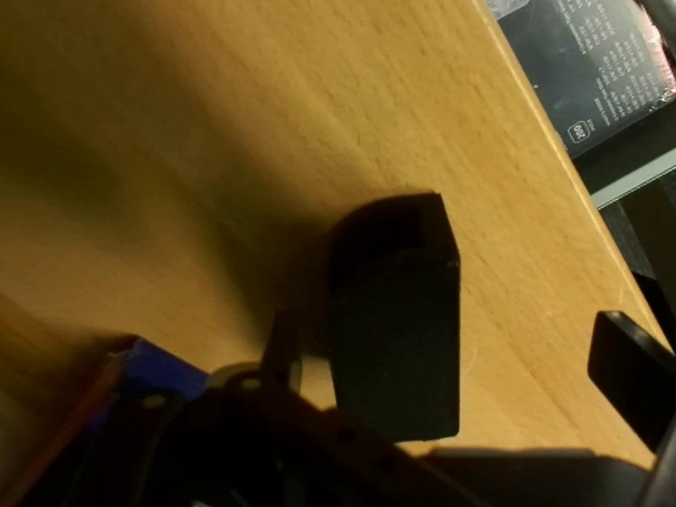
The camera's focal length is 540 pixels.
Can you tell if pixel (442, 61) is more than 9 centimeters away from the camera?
yes
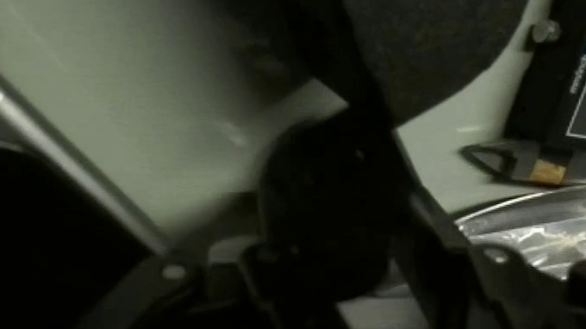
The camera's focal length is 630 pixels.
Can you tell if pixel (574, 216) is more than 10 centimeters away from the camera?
yes
